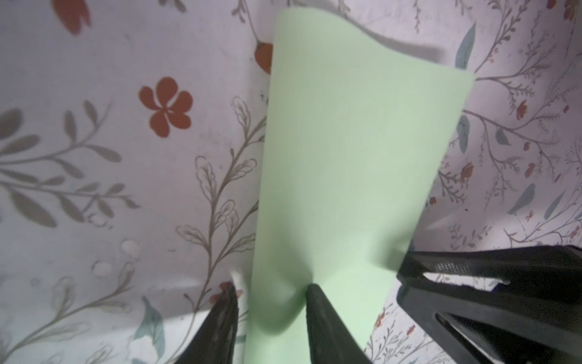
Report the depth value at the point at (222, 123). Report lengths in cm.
roughly 7.5 centimeters

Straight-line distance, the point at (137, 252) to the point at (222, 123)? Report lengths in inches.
roughly 2.2 inches

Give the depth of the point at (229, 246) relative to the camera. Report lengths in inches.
roughly 3.5 inches

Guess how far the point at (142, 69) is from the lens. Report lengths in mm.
roughly 64 millimeters

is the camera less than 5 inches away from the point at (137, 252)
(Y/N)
Y

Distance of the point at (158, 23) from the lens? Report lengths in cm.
roughly 6.2 centimeters

